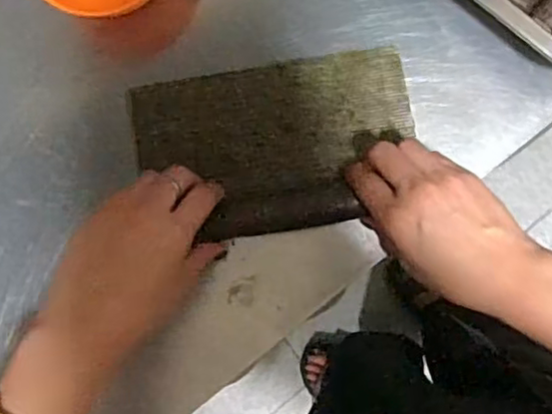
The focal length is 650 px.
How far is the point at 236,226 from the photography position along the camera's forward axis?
0.474 meters

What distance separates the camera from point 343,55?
468 mm

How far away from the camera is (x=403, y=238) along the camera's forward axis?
38.1cm

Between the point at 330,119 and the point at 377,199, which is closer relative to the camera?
the point at 377,199

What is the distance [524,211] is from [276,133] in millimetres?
934

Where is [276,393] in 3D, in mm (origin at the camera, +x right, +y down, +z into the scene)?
(2, 352, 1268)

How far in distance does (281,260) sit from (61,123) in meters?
0.193

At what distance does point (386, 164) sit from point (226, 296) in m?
0.153

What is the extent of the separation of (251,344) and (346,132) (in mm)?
166

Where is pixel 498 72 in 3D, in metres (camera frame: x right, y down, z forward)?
(0.165, -0.099, 0.461)

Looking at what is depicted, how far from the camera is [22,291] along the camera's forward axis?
0.478 m

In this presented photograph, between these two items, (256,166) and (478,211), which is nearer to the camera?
(478,211)

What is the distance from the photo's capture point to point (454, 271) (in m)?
0.374

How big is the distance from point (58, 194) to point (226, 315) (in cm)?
15.0

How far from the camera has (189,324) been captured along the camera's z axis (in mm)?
463

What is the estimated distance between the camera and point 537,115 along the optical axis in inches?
18.14

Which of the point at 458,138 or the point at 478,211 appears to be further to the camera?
the point at 458,138

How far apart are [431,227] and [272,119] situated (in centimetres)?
15.7

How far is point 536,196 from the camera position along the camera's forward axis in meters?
1.268

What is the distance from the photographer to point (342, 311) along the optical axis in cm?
128.5

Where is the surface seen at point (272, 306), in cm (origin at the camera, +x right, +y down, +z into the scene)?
(-0.2, 7.0, 47.0)
